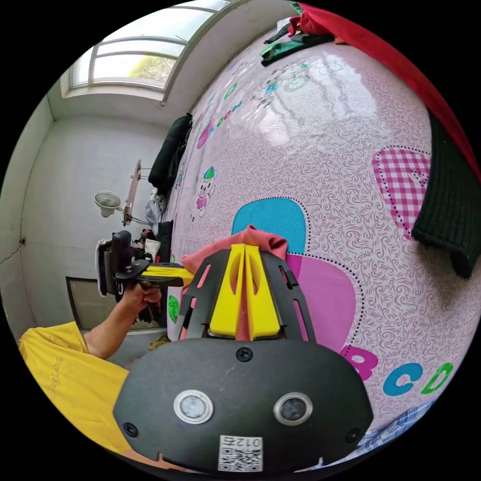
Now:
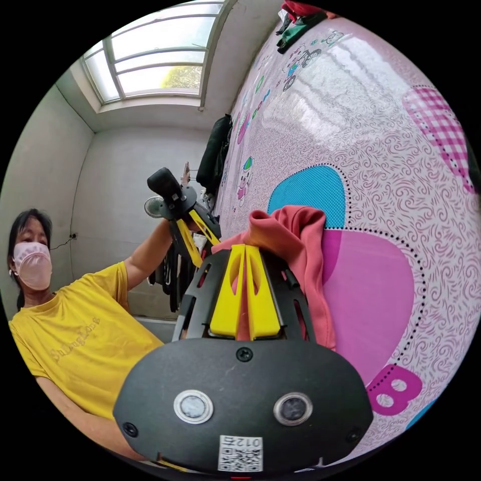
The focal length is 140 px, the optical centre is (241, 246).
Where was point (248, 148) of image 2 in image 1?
[210, 157]
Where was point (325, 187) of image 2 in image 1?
[289, 218]
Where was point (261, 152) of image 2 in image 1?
[226, 166]
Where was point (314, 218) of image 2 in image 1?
[279, 243]
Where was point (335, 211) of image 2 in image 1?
[297, 240]
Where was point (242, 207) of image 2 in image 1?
[202, 217]
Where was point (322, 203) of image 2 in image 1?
[286, 231]
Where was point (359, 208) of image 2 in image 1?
[316, 241]
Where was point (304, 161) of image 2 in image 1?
[271, 190]
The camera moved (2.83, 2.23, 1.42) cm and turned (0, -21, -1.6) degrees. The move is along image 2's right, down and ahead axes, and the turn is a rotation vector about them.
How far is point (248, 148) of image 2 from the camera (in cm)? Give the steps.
Match in image 1: (210, 157)
Lens distortion: too large to triangulate
Depth by eye ≈ 32.2 cm
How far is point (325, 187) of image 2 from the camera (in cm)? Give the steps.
Match in image 1: (289, 218)
Lens distortion: too large to triangulate
Depth by eye ≈ 9.7 cm
